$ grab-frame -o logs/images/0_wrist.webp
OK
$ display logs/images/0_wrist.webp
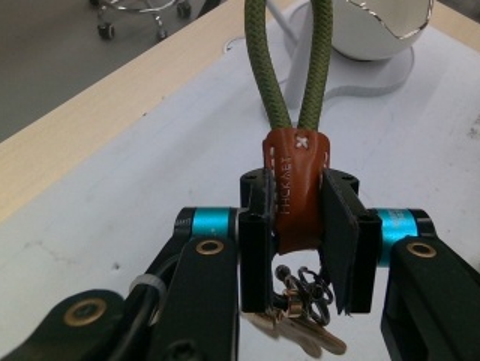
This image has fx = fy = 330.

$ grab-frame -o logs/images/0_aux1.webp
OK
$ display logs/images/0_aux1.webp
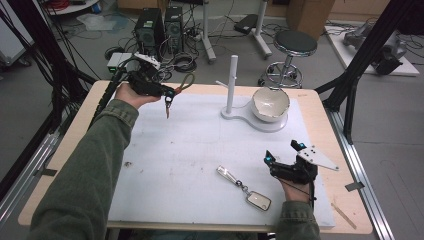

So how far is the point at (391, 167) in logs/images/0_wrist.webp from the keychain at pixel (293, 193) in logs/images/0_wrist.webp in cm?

28.1 centimetres

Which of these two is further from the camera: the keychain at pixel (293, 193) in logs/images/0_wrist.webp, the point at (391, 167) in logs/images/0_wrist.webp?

The point at (391, 167) in logs/images/0_wrist.webp

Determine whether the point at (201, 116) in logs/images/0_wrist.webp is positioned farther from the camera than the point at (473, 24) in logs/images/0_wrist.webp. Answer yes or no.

No

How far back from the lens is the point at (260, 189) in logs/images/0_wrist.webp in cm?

8.4 centimetres

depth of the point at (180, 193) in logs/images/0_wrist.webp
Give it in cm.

29.4 centimetres

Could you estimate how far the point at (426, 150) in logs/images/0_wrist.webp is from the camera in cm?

34.4 centimetres

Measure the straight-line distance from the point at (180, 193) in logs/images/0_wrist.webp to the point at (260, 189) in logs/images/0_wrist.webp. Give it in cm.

21.8 centimetres

